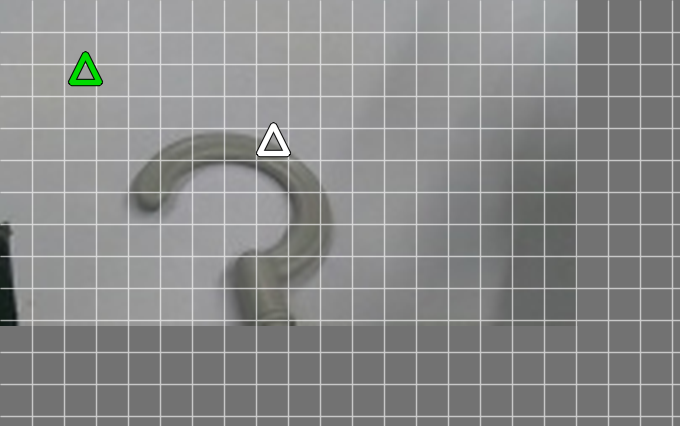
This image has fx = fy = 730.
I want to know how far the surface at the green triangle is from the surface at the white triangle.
About 0.078m.
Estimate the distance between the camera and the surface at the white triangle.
About 0.274m.
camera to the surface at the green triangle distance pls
About 0.282m.
